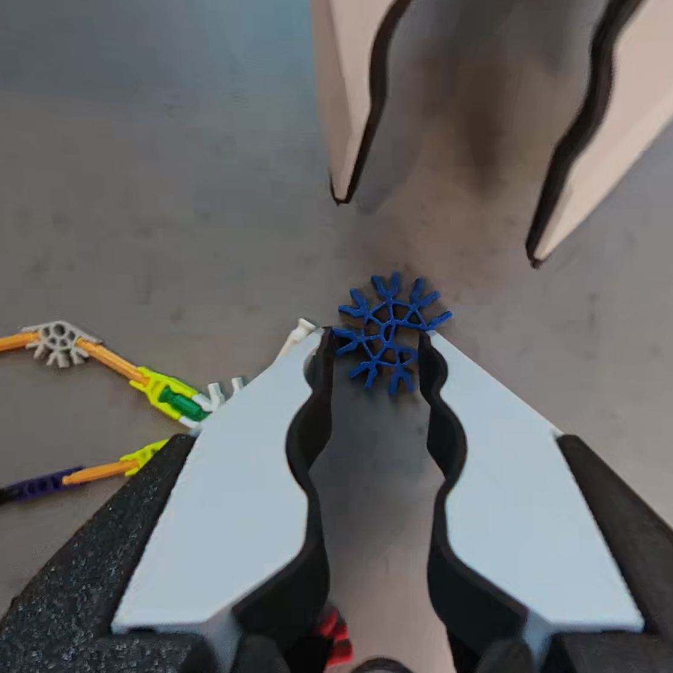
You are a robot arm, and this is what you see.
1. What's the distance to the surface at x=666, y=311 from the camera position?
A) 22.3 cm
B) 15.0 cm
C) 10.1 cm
B
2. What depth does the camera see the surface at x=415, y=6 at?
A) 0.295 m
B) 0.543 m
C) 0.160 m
C
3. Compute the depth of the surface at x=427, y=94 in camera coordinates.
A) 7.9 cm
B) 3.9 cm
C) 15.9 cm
C
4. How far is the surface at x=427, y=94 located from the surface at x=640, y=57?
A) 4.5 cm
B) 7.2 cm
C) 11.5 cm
B
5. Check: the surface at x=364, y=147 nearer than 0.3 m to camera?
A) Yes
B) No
A
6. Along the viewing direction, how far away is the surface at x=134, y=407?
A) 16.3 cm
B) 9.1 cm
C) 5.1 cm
A
